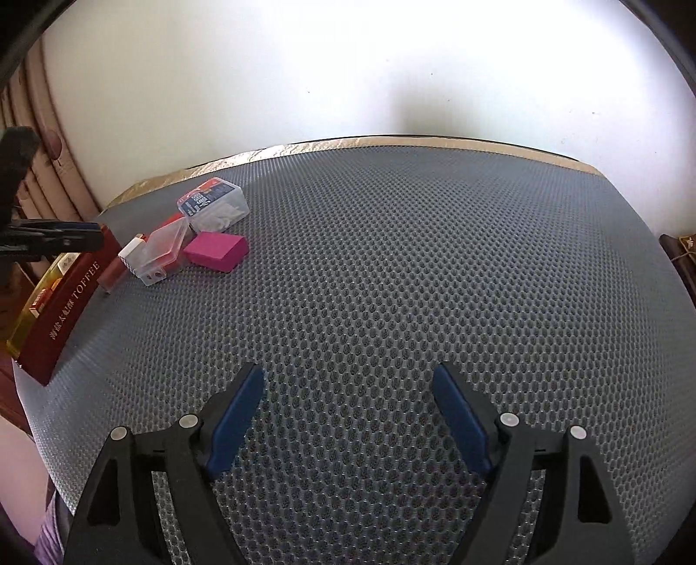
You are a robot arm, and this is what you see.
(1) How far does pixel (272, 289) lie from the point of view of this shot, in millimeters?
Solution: Approximately 175 mm
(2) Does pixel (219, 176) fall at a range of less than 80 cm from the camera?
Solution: Yes
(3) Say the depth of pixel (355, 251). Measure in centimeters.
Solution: Approximately 18.6 cm
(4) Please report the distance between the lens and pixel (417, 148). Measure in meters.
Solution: Approximately 0.308 m
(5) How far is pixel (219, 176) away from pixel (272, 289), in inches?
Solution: Approximately 12.4 in
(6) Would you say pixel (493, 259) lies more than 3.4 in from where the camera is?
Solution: Yes
